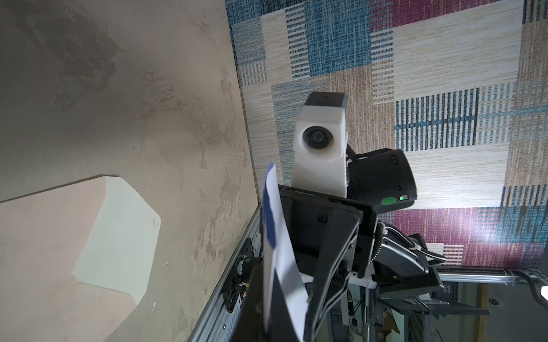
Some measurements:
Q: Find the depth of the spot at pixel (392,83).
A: 63.4 cm
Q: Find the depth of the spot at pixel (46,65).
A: 17.1 cm
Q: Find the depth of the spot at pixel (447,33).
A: 57.5 cm
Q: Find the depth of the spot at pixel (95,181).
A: 20.8 cm
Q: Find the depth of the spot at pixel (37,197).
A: 16.2 cm
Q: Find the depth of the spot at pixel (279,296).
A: 7.2 cm
